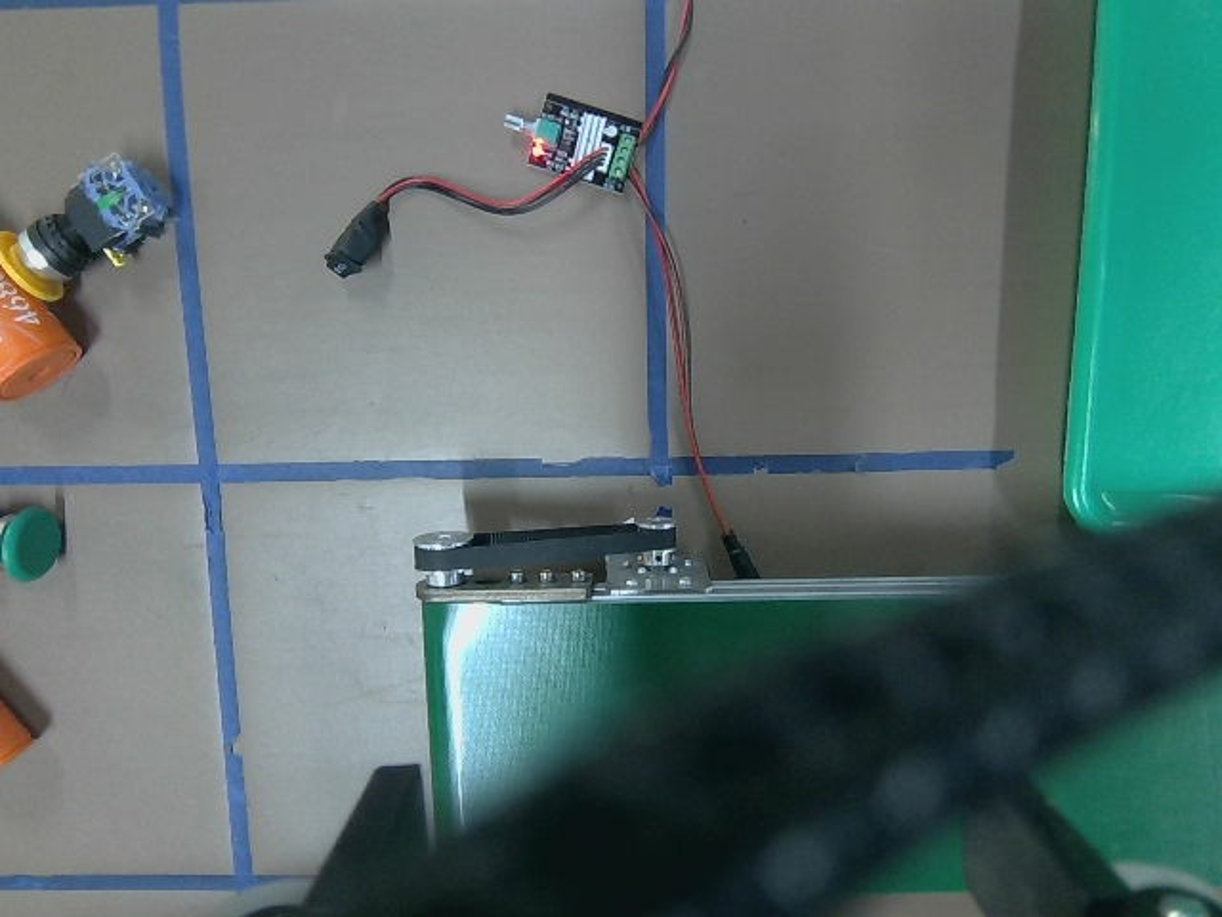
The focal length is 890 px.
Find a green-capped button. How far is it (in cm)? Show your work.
Pixel: (31, 539)
Edges: (31, 509), (31, 579)
Size in the image = 579 − 509 = 70 px
True size ≈ 3.7 cm
Depth = focal length × true size / size in the image = 890 × 3.7 / 70 = 47.0 cm
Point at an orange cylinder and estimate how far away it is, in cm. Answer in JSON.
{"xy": [14, 736], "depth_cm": 48.1}
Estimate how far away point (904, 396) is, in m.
0.460
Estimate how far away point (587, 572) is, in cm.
46.0
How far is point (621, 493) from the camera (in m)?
0.470
